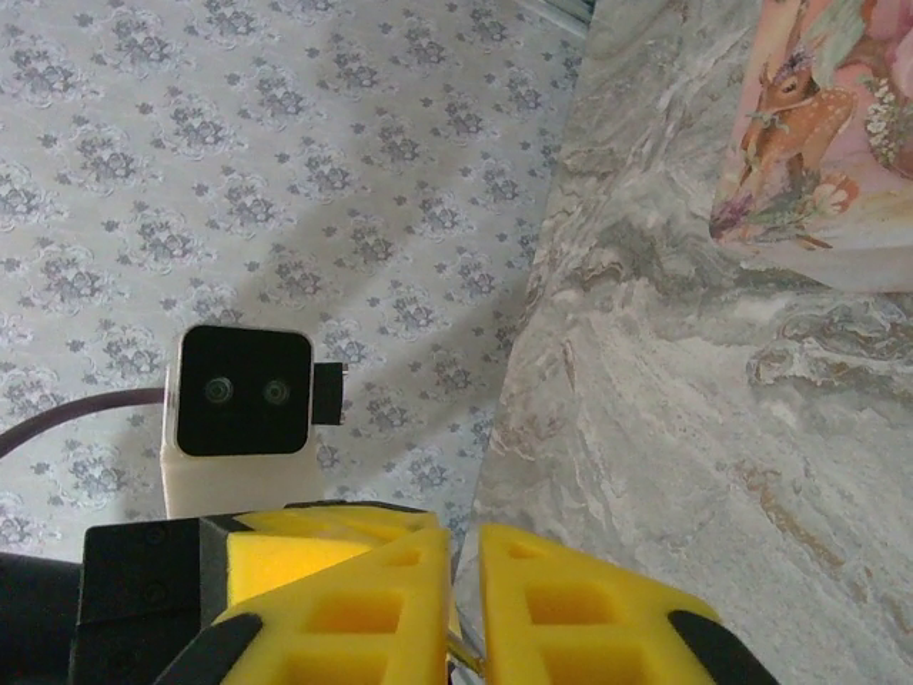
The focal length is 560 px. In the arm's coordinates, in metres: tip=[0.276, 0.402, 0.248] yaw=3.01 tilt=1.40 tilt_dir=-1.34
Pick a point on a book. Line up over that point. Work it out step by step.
Book: at (828, 129)
Spot straight below the gripper: right of the image
Gap right in the image ~ 0.051 m, ignoring height (the point only appears left of the landing spot because of the viewpoint)
Gap up in the image ~ 0.164 m
Image right, in the arm's axes = (cos(yaw), sin(yaw)) = (cos(3.01), sin(3.01)) = (-0.991, 0.131)
Image up, in the arm's axes = (-sin(yaw), cos(yaw)) = (-0.131, -0.991)
Move = gap right * image right + gap up * image up = 0.051 * (-0.991, 0.131) + 0.164 * (-0.131, -0.991) = (-0.072, -0.156) m
New position = tip + move = (0.276, 0.402) + (-0.072, -0.156) = (0.204, 0.246) m
Distance to move = sqrt((-0.072)**2 + (-0.156)**2) = 0.172 m
Lined up before the move (within 0.02 m)? 0.172 >= 0.02, so no
